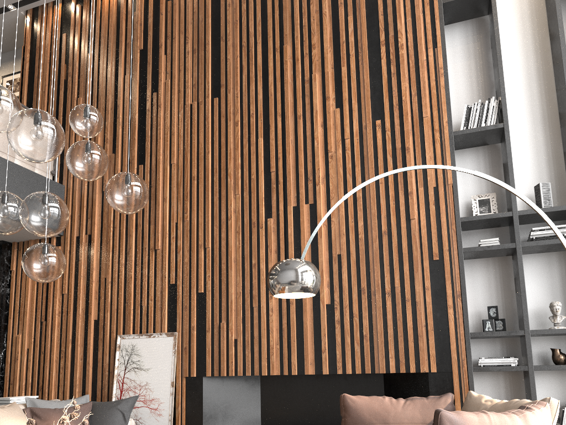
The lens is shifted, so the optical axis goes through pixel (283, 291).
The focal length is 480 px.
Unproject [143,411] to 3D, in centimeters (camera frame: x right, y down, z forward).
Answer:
(-139, 120, 483)

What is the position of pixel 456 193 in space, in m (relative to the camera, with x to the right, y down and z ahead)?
(1.56, -0.88, 4.34)

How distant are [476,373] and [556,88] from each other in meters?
2.73

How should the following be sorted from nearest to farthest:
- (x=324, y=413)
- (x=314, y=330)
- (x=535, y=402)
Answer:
(x=535, y=402), (x=314, y=330), (x=324, y=413)

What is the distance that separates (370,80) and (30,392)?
4923 millimetres

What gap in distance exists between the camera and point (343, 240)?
446 cm

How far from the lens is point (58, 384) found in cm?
536

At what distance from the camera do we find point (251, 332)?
4665 mm

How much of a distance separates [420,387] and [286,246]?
177 centimetres

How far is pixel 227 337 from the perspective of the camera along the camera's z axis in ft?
15.6

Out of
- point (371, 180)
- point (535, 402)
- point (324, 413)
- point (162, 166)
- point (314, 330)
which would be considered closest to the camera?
point (535, 402)

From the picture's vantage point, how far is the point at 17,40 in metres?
6.86

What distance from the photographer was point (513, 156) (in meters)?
4.55

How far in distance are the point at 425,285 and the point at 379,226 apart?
2.23ft

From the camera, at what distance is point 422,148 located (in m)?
4.36

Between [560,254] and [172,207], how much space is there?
3781mm

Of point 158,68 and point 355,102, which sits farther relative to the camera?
point 158,68

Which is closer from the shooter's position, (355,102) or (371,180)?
(371,180)

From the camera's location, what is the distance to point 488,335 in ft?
13.4

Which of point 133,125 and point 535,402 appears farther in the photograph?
point 133,125

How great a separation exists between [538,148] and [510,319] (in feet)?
5.27

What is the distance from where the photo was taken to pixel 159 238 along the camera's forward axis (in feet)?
16.8

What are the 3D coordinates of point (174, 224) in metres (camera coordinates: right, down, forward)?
(-1.14, -0.70, 5.12)
